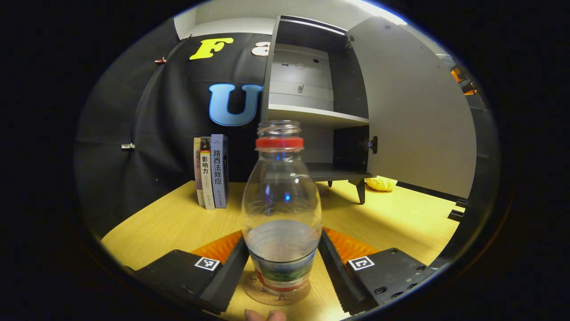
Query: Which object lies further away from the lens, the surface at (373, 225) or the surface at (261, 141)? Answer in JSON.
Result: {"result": "surface at (373, 225)"}
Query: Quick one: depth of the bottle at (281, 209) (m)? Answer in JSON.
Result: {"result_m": 0.088}
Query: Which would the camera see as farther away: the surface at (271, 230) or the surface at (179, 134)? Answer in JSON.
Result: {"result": "surface at (179, 134)"}
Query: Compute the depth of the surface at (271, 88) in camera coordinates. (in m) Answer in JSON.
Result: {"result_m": 0.573}
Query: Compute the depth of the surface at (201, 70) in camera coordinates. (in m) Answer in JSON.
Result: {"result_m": 0.594}
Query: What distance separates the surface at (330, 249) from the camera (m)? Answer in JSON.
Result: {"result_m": 0.090}
